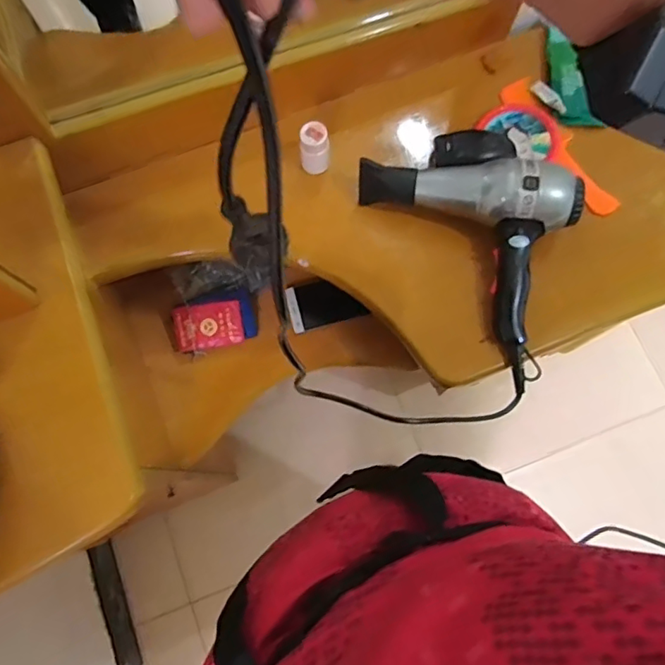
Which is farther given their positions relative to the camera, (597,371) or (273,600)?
(597,371)

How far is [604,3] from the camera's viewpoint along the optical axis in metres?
0.204

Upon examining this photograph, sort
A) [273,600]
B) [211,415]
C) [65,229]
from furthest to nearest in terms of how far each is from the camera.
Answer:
1. [211,415]
2. [65,229]
3. [273,600]

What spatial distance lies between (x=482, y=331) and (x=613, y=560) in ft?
1.444

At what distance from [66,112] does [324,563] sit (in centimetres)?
57.8

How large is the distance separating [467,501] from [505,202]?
0.363 metres

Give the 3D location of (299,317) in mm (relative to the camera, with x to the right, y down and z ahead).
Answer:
(-48, -22, 790)

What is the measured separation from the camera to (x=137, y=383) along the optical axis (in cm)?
73.5

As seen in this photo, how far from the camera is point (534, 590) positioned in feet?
0.681

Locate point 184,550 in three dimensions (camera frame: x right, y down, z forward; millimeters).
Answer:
(-334, 491, 1236)

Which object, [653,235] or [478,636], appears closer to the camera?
[478,636]

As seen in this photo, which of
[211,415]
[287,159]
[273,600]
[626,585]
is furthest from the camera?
[211,415]

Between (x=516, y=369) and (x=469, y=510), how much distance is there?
288 mm

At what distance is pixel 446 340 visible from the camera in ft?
2.128

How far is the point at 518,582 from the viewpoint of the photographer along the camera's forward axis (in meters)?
0.215

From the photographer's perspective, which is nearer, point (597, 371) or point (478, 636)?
point (478, 636)

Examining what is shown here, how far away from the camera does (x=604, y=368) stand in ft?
3.473

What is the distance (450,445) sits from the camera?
125.6 cm

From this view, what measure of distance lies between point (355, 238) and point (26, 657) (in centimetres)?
84.3

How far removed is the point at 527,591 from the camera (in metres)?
0.210

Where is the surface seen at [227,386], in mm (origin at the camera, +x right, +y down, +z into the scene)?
(-155, 79, 809)

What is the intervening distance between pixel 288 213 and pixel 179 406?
0.307 m

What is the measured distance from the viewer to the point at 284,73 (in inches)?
27.20
